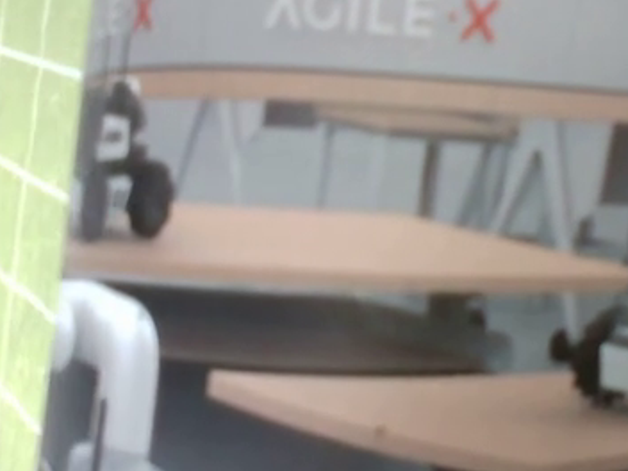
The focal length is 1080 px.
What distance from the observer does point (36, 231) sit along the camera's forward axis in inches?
14.31

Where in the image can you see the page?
[461, 295]

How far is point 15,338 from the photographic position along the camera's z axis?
1.237 feet

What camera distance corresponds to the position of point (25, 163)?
0.373 m

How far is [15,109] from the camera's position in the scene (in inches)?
15.11

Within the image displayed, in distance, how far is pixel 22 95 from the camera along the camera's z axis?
1.239 ft
